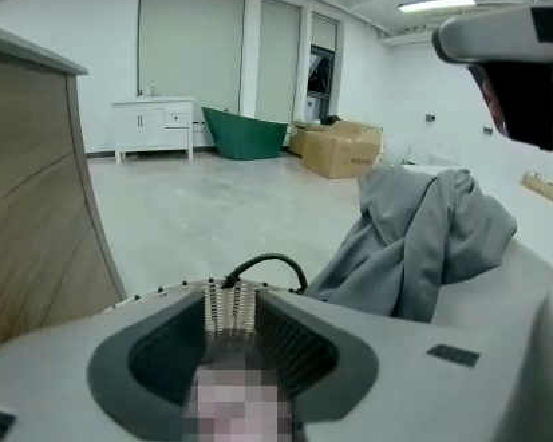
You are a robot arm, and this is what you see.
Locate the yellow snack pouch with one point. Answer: I don't see a yellow snack pouch.
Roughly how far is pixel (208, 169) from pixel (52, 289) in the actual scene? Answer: 209 cm.
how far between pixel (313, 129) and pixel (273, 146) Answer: 63 cm.
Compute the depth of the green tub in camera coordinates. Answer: 233 cm.
